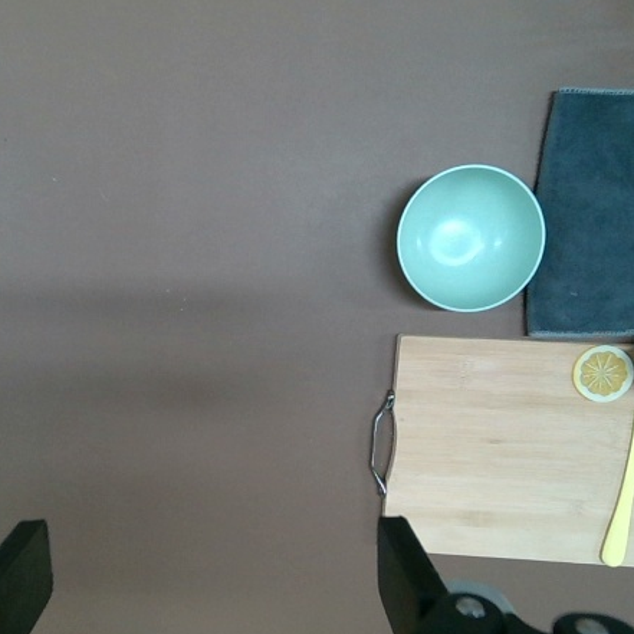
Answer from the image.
(1) Suppose the photo fades out column by column, beginning on the right. Is the mint green bowl at (x=470, y=239) gone before the middle of the picture?
Solution: yes
(2) Should the camera swing right or left to bring the wooden cutting board at (x=509, y=465) toward the centre of the view?
Solution: right
